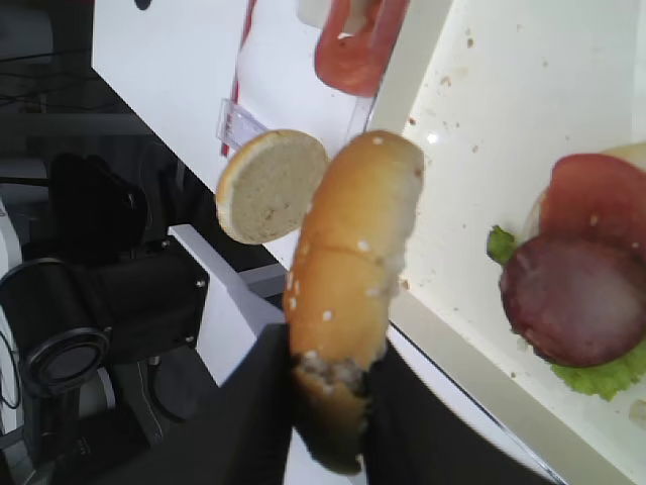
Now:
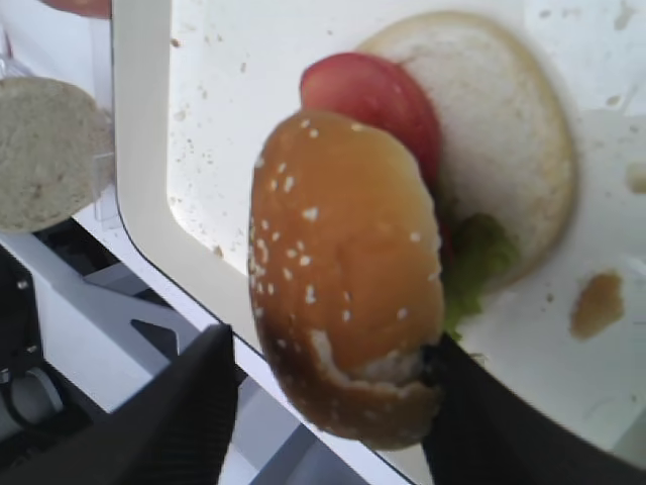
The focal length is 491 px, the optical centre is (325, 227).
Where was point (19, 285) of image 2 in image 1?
[198, 283]
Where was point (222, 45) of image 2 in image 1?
[459, 130]
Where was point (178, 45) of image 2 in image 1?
[414, 123]
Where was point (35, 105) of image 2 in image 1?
[293, 151]
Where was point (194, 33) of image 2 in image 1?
[433, 117]
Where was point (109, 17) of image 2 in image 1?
[373, 96]
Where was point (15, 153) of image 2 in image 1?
[269, 184]
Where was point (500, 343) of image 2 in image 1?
out of view
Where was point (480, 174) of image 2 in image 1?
out of view
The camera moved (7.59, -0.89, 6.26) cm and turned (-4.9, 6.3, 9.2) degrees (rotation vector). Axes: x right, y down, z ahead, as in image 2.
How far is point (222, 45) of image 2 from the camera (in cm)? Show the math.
Same point in image 1: (459, 130)
Lens distortion: small
Without the rotation = (459, 130) rotated by (4.9, -6.3, -9.2) degrees = (385, 72)
Parallax in x = 385 - 222 = 163 px
Pixels from centre = 385 - 325 = 60 px
Depth = (focal length * move right - pixels from centre * move ahead) / parallax = (491 * 7.59 - 60 * 6.26) / 163 = (3726.69 - 375.6) / 163 = 3351.09 / 163 = 20.6 cm
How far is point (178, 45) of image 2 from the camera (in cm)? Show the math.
Same point in image 1: (414, 123)
Lens distortion: small
Without the rotation = (414, 123) rotated by (4.9, -6.3, -9.2) degrees = (339, 71)
Parallax in x = 339 - 178 = 161 px
Pixels from centre = 339 - 325 = 14 px
Depth = (focal length * move right - pixels from centre * move ahead) / parallax = (491 * 7.59 - 14 * 6.26) / 161 = (3726.69 - 87.64) / 161 = 3639.05 / 161 = 22.6 cm
